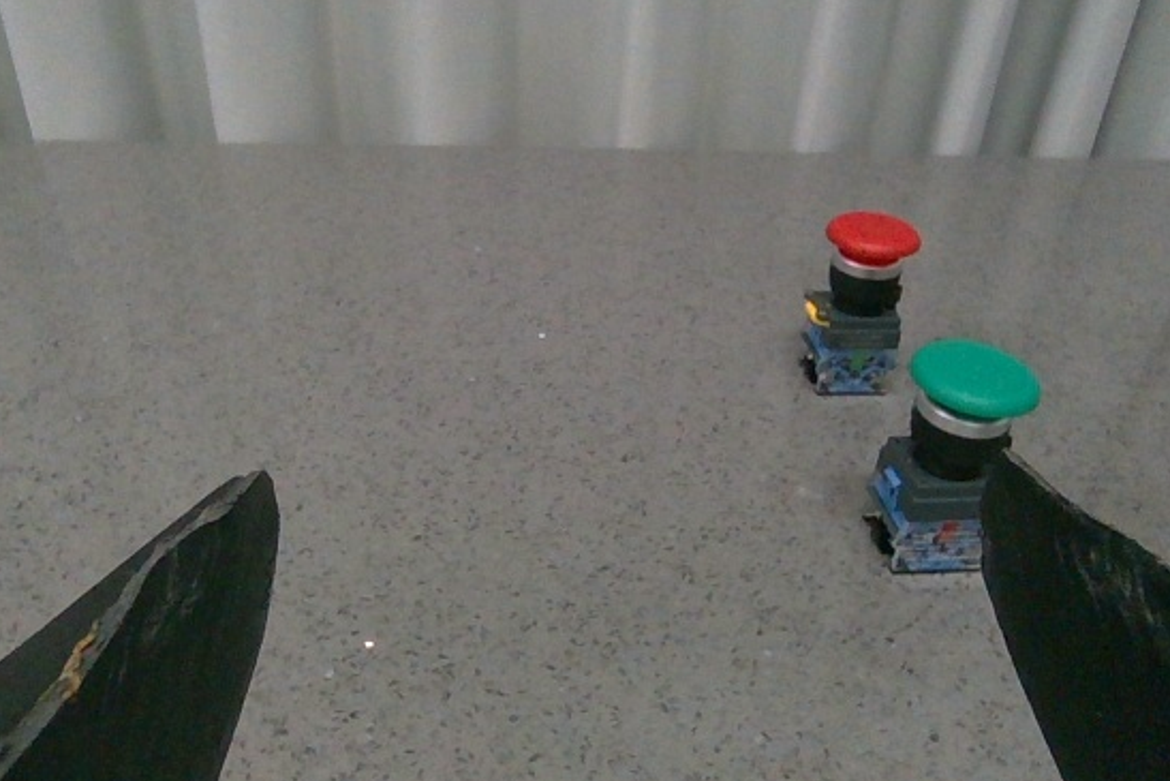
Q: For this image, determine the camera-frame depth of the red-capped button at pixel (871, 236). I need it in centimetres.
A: The depth is 35.7cm.
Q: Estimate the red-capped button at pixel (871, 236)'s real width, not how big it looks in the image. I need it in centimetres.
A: That'd be about 3.7cm.
